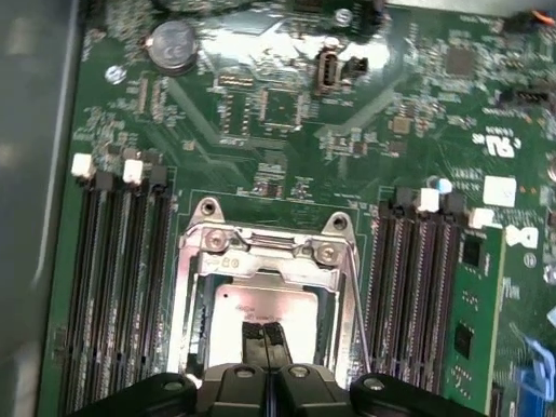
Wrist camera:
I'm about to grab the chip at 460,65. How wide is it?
About 1.3 cm
